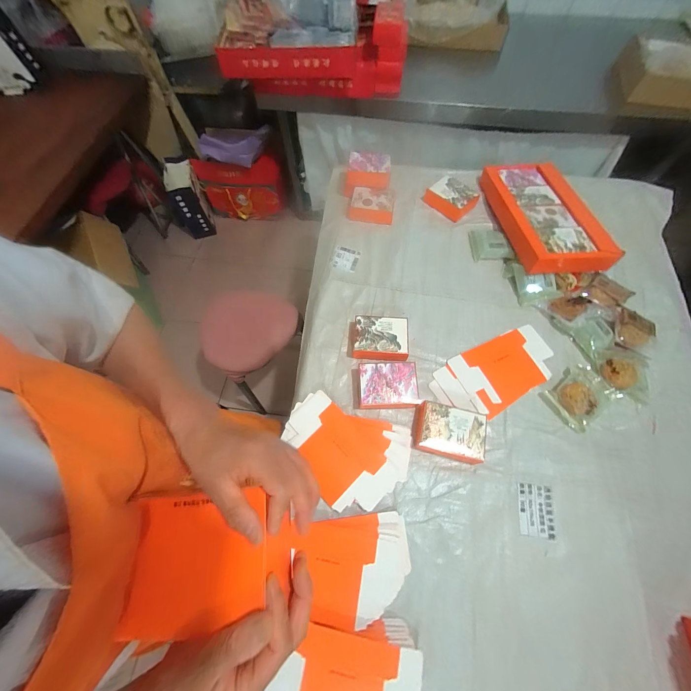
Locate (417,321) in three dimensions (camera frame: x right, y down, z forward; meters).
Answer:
(0.193, -0.066, 0.791)

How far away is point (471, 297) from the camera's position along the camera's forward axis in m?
0.808

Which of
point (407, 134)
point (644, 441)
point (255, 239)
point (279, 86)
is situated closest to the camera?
point (644, 441)

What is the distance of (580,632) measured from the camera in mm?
514

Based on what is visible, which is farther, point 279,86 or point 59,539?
point 279,86

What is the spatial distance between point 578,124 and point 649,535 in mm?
1475

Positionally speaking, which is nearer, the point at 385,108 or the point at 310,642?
the point at 310,642

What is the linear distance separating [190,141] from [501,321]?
79.02 inches

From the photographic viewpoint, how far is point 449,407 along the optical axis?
0.634 meters

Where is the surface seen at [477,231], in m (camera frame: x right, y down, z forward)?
(0.396, -0.342, 0.882)

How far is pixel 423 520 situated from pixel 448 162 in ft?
5.034

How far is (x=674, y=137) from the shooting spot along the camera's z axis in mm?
1265

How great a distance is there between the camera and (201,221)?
1726mm

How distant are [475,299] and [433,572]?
25.15 inches

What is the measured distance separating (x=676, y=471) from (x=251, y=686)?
88.6cm

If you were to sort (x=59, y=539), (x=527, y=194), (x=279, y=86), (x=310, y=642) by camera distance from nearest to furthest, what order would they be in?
(x=59, y=539) → (x=310, y=642) → (x=527, y=194) → (x=279, y=86)

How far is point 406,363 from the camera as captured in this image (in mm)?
679

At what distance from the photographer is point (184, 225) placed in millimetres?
1739

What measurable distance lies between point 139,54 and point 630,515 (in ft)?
8.091

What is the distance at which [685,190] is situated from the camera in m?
1.397

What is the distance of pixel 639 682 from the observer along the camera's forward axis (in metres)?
0.489

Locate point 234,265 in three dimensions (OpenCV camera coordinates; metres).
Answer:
(-0.699, -0.506, 1.852)
